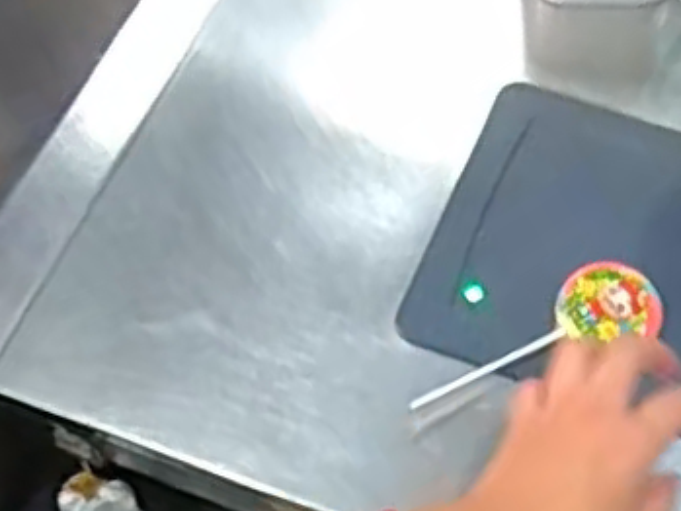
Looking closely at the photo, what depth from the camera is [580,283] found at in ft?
2.188

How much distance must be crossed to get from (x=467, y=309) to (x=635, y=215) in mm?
121

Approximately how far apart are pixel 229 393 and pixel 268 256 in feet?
0.305

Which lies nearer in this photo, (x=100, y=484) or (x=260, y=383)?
(x=260, y=383)

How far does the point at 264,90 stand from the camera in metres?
0.762

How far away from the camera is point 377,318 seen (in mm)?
683

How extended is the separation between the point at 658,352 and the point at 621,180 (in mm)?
196

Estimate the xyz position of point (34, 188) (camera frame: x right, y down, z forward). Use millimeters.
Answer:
(-188, -40, 751)

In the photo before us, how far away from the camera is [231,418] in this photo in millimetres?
655

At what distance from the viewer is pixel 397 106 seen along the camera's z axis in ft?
2.699

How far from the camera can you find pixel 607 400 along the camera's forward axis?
0.507 metres

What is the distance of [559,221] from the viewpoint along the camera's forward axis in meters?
0.695

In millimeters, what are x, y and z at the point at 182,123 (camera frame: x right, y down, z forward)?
(-97, -82, 750)

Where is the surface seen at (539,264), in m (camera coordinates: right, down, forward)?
(0.119, 0.005, 0.683)

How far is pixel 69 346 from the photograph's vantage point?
0.689 m

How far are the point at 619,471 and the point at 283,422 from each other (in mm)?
228

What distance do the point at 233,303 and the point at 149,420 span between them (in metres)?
0.085

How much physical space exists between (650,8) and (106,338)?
0.428 meters

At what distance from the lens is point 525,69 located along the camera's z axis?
830 mm
